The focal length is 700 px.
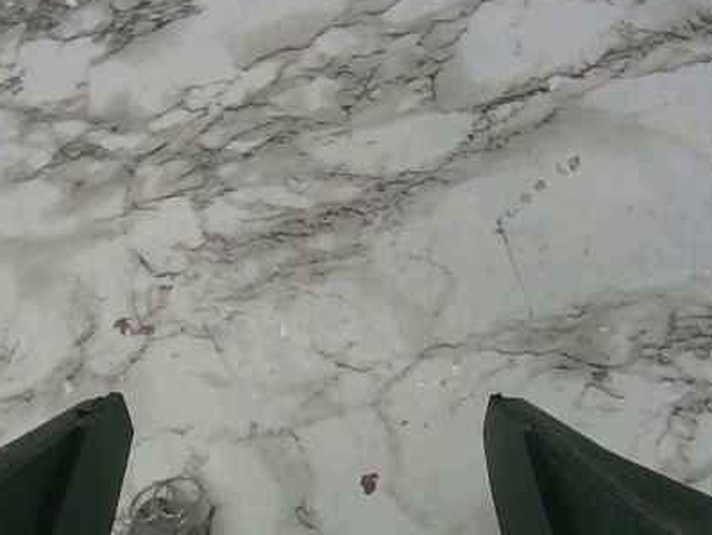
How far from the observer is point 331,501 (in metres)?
0.298

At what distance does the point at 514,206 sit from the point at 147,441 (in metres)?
0.204

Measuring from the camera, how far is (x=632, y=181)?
285 mm

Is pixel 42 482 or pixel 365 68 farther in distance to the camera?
pixel 365 68

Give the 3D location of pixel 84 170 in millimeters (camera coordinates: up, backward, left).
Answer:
(52, -382, 148)

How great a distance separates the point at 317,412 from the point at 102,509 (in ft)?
0.596

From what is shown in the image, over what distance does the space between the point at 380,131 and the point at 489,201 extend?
6.1 centimetres

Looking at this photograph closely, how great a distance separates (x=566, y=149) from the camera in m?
0.297

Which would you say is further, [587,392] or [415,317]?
[415,317]

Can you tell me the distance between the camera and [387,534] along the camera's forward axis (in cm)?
28.8

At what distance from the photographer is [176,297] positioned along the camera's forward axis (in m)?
0.346

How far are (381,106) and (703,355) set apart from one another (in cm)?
17.2

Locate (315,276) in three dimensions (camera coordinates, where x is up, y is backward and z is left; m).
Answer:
(-0.004, -0.323, 0.019)

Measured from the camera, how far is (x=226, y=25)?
0.368 metres

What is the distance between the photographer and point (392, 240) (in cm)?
31.4

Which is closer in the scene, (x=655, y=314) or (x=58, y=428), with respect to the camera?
(x=58, y=428)

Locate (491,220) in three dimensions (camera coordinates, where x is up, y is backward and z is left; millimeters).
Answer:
(19, -301, -57)

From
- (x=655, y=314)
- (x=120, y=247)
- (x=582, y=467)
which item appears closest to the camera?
(x=582, y=467)

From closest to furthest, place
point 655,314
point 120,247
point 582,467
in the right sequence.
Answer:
point 582,467 < point 655,314 < point 120,247

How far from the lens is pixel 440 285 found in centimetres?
30.2

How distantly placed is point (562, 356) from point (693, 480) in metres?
0.065

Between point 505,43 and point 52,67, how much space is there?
256mm

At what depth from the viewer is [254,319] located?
12.95 inches
